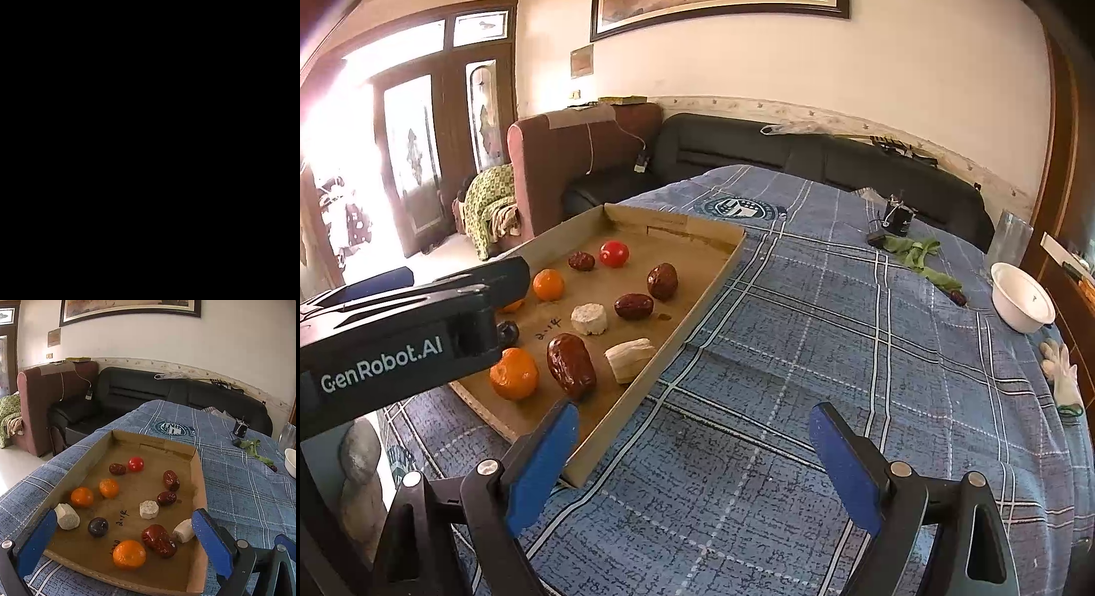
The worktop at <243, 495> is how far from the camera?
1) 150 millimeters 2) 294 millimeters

2

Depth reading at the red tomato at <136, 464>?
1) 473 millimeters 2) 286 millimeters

2

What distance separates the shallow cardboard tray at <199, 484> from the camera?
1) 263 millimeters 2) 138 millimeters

1

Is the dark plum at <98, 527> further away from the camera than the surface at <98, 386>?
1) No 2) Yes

1

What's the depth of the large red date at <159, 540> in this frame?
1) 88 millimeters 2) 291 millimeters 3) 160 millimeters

3

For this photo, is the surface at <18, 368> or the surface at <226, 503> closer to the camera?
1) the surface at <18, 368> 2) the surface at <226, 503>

2

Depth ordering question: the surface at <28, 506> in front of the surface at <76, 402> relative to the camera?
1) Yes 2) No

1

